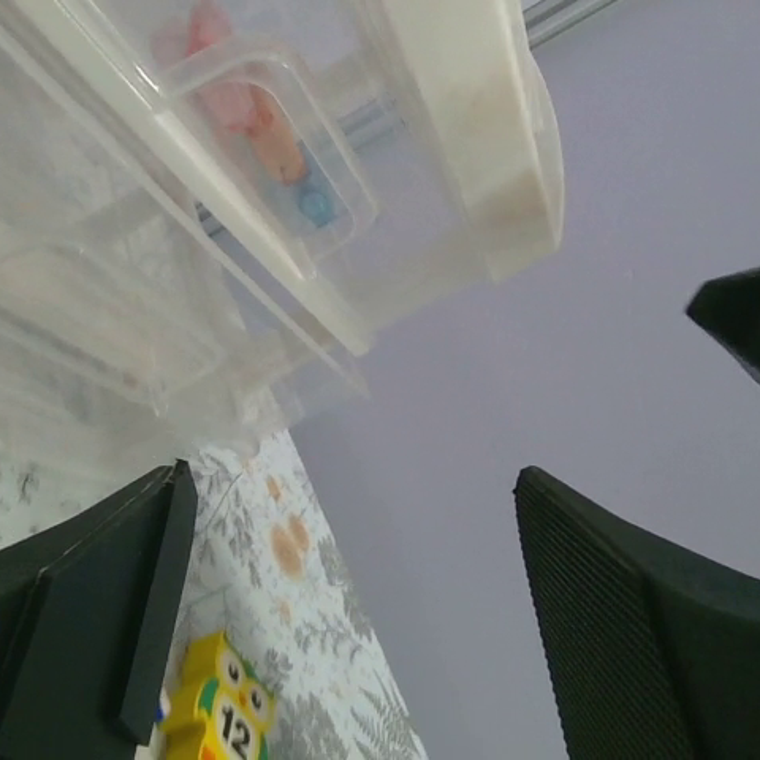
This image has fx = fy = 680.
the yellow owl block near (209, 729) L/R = left
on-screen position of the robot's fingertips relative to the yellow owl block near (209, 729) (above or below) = above
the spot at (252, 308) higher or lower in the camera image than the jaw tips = higher
